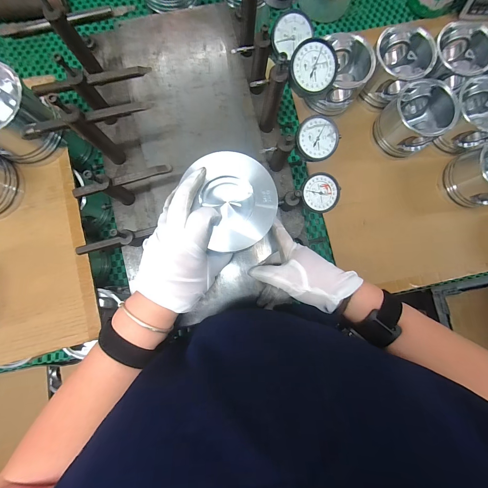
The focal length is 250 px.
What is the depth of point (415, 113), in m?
0.46
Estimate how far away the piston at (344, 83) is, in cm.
50.5
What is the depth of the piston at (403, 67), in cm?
50.9
